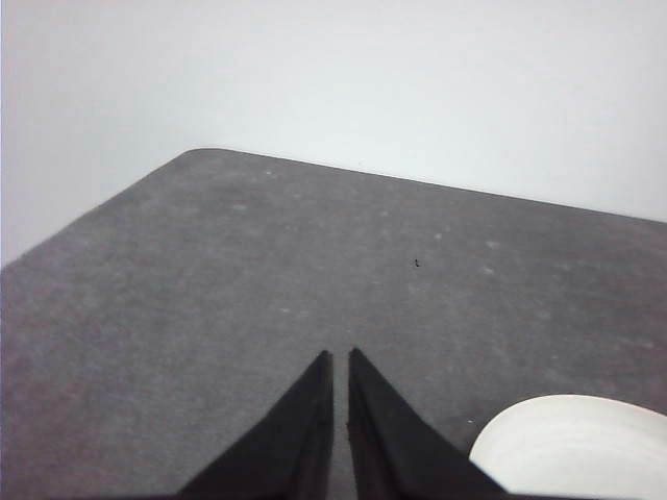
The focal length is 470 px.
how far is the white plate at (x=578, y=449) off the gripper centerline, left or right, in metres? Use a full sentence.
The side-to-side move that centers the gripper on the white plate at (x=578, y=449) is 0.145 metres to the right.

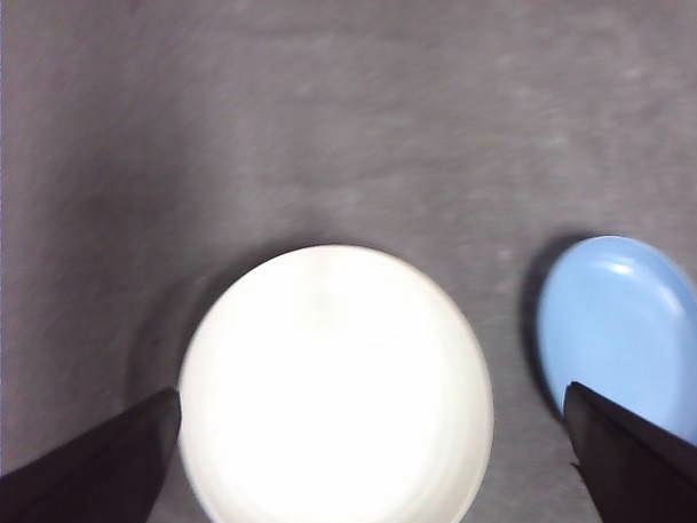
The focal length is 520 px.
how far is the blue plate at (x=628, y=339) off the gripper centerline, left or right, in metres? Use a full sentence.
The side-to-side move that centers the gripper on the blue plate at (x=628, y=339) is 0.219 metres to the right.

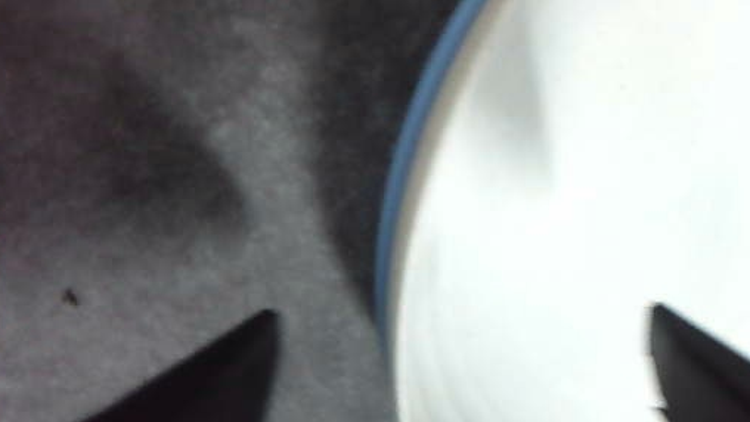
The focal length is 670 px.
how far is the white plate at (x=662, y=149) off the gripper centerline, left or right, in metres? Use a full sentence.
The side-to-side move that centers the gripper on the white plate at (x=662, y=149) is 0.050 metres to the right.

